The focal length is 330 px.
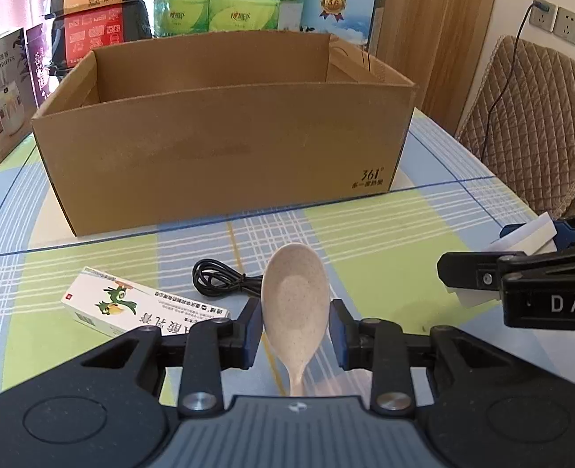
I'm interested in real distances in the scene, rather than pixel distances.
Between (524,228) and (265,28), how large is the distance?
457mm

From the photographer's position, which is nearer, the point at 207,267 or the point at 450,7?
the point at 207,267

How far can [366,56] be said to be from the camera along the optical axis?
33.2 centimetres

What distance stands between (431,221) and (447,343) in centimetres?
27.7

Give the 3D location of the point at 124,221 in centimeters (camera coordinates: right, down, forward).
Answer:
(-15.1, -1.1, 28.1)

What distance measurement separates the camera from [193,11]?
454mm

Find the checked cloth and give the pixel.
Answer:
(415,227)

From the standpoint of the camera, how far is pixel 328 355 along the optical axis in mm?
220

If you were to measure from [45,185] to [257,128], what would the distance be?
28.6 cm

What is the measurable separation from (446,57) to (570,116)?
15.49 inches

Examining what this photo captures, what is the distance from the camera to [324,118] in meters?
0.264

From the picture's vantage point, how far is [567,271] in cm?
8.0

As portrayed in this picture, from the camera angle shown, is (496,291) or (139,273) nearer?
(496,291)

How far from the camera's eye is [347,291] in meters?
0.263

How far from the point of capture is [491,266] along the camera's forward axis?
0.130 meters

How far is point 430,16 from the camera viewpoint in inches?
26.06

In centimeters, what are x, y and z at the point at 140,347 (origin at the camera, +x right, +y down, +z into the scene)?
(-4.1, 3.2, 8.2)

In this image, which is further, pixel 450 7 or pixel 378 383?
pixel 450 7
